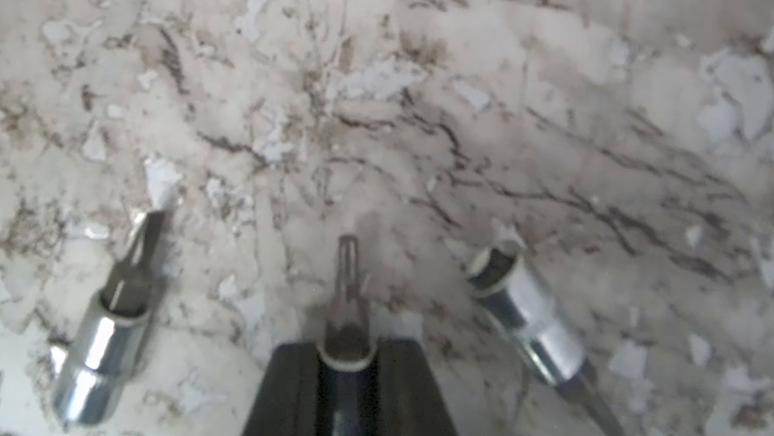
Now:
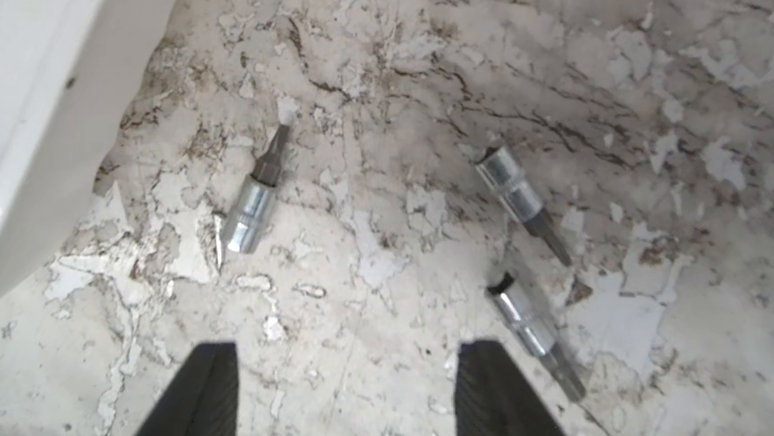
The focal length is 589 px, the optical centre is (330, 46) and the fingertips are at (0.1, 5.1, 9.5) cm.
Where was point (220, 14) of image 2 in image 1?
[45, 21]
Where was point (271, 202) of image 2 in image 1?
[138, 333]
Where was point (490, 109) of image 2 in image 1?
[498, 184]
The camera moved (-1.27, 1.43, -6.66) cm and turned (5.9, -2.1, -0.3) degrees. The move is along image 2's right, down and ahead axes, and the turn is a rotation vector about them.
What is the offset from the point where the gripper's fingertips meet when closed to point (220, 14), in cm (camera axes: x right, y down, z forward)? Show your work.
Same point in image 1: (45, 21)
Lens distortion: small
With the camera's turn undone = (45, 21) rotated by (-5.9, 2.1, 0.3) degrees = (71, 80)
Disparity in x = 71 - 220 = -149 px
Pixels from centre = 71 - 330 = -259 px
Depth = (focal length * move right - pixels from centre * move ahead) / disparity = (589 * (-1.27) - (-259) * (-6.66)) / (-149) = (-748.03 - 1724.94) / (-149) = -2472.97 / (-149) = 16.6 cm
Right of the camera = (x - centre x) * depth / focal length = (220 - 330) * 16.6 / 589 = -3.1 cm
Down from the camera = (y - centre y) * depth / focal length = (14 - 46) * 16.6 / 589 = -0.9 cm
Offset = (right, down, depth) - fingertips = (-3.1, -0.9, 16.6) - (0.1, 5.1, 9.5) = (-3.2, -6.0, 7.1) cm
Between the fingers? no
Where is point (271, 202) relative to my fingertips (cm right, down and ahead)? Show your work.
Same point in image 1: (138, 333)
Lens distortion: small
With the camera's turn undone = (138, 333) rotated by (-5.9, 2.1, 0.3) degrees = (150, 407)
Disparity in y = 407 - 202 = 205 px
Pixels from centre = 407 - 46 = 361 px
Depth = (focal length * move down - pixels from centre * move ahead) / disparity = (589 * 1.43 - 361 * (-6.66)) / 205 = (842.27 - (-2404.26)) / 205 = 3246.53 / 205 = 15.8 cm
Right of the camera ~ -1.6 cm
Down from the camera ~ 3.9 cm
Offset = (right, down, depth) - fingertips = (-1.6, 3.9, 15.8) - (0.1, 5.1, 9.5) = (-1.7, -1.2, 6.3) cm
Between the fingers? no
